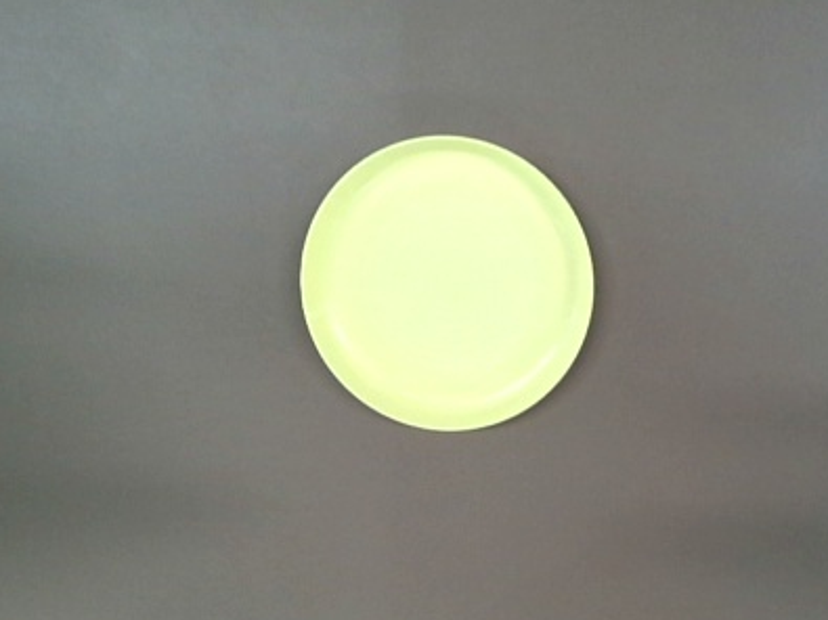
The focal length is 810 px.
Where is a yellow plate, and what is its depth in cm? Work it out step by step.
Location: (447, 273)
Opposite edges: (446, 137), (446, 430)
Size in pixels = 430 - 137 = 293 px
True size ≈ 18.3 cm
Depth = focal length × true size / size in pixels = 810 × 18.3 / 293 = 50.6 cm
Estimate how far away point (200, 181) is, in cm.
51.0
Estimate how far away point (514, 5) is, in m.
0.483
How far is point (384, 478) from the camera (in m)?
0.550
